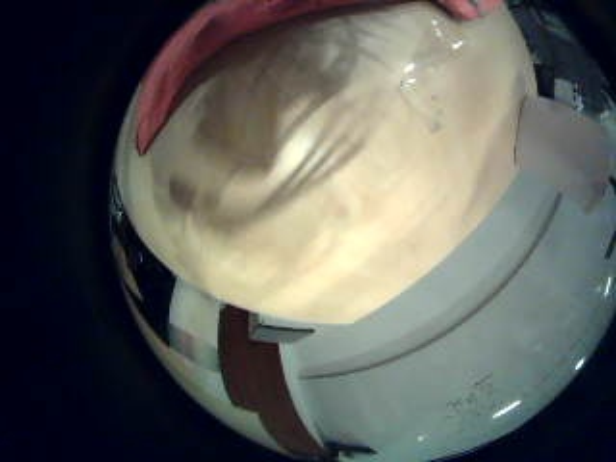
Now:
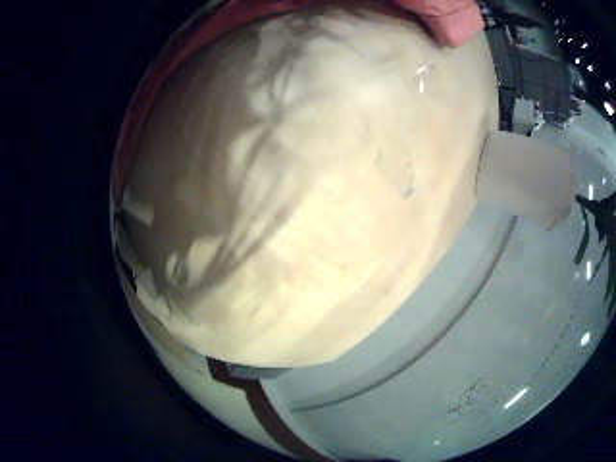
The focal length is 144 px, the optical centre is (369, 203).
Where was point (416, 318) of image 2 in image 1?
[442, 297]
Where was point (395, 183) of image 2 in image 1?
[424, 114]
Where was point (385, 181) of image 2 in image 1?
[413, 110]
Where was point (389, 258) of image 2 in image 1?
[419, 203]
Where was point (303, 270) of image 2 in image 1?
[330, 190]
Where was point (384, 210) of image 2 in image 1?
[413, 141]
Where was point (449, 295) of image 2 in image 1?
[479, 278]
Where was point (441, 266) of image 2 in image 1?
[476, 246]
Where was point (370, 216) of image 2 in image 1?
[398, 143]
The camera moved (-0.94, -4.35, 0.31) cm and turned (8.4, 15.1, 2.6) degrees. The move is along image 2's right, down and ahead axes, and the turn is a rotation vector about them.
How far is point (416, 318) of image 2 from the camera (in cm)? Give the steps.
Match in image 1: (442, 297)
Lens distortion: too large to triangulate
Depth ≈ 56.6 cm
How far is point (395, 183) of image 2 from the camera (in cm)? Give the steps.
Match in image 1: (424, 114)
Lens distortion: too large to triangulate
Depth ≈ 12.2 cm
